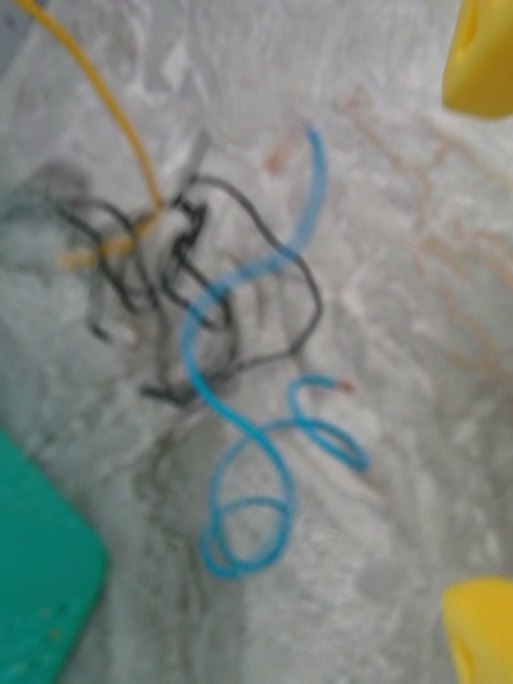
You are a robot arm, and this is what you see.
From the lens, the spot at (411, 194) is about 18.1 cm away.
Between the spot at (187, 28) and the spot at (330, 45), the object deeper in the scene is the spot at (187, 28).
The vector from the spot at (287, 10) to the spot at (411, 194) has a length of 13.6 cm.
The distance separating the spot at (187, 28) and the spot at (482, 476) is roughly 28.8 cm.
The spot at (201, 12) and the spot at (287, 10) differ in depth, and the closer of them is the spot at (287, 10).
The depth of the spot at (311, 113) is 22.1 cm.
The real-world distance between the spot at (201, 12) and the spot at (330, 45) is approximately 11.0 cm.
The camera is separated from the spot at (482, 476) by 14.0 cm.
